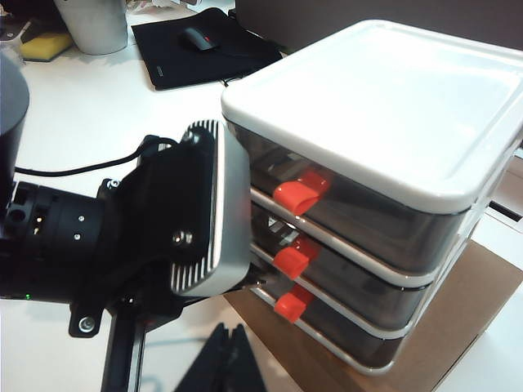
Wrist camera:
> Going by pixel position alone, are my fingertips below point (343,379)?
no
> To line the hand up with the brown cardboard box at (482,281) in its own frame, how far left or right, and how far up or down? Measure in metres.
0.176 right, 0.130 down
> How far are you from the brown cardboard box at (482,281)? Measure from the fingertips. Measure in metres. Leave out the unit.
0.268
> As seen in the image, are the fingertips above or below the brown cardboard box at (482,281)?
below
